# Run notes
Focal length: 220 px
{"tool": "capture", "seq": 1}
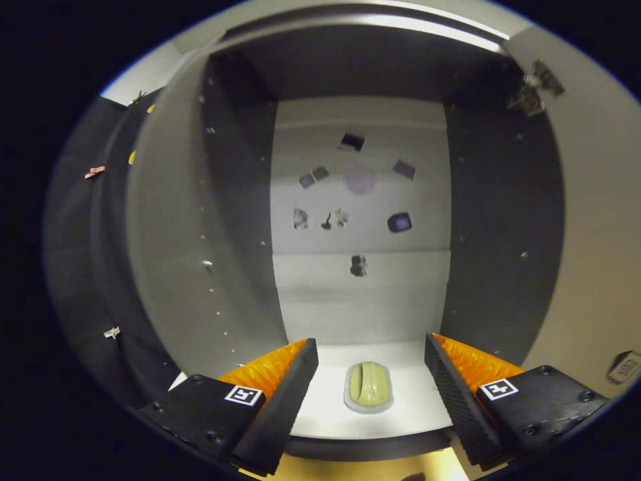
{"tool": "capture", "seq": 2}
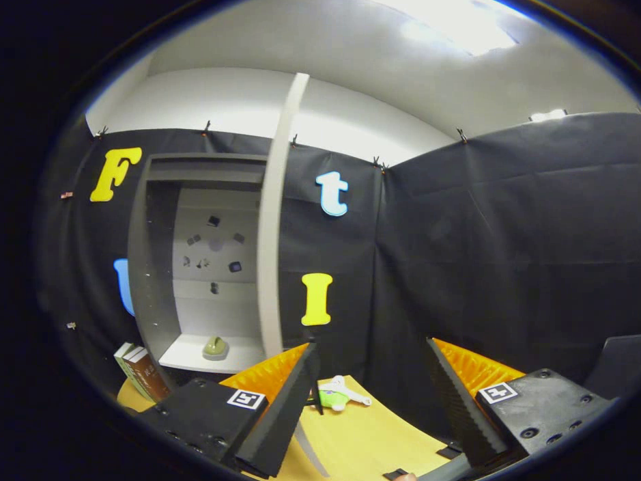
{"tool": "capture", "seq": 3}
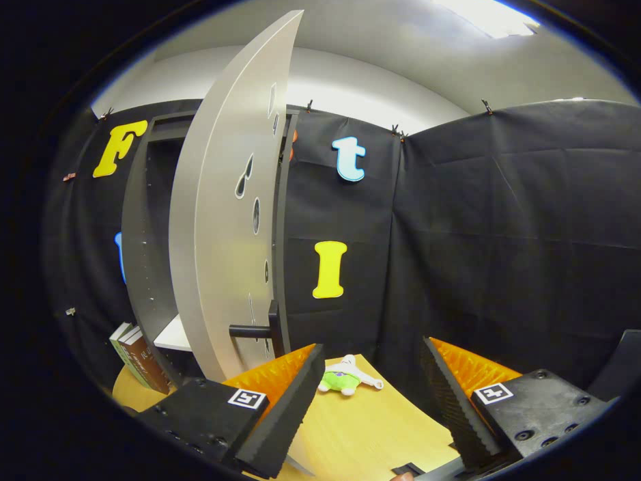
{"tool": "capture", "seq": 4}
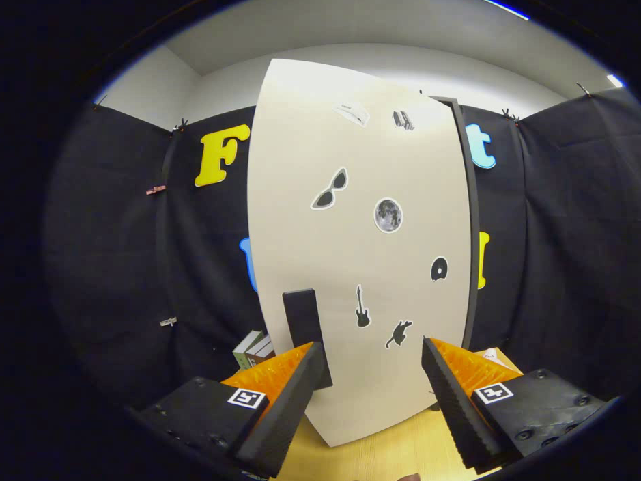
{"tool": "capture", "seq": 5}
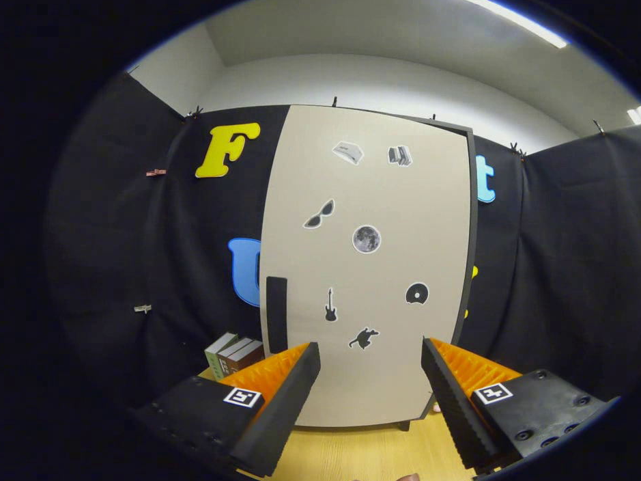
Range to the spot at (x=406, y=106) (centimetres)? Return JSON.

{"result_cm": 90.8}

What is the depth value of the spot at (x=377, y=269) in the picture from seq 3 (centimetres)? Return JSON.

{"result_cm": 107.2}

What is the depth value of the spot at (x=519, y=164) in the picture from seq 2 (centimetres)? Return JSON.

{"result_cm": 47.1}

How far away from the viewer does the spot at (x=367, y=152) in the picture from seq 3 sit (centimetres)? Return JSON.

{"result_cm": 104.3}

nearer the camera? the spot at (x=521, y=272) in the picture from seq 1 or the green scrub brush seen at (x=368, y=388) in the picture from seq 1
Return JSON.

{"result": "spot at (x=521, y=272) in the picture from seq 1"}

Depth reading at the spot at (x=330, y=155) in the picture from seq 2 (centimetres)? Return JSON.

{"result_cm": 118.4}

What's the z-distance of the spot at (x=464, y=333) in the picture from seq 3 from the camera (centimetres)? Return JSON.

{"result_cm": 63.2}

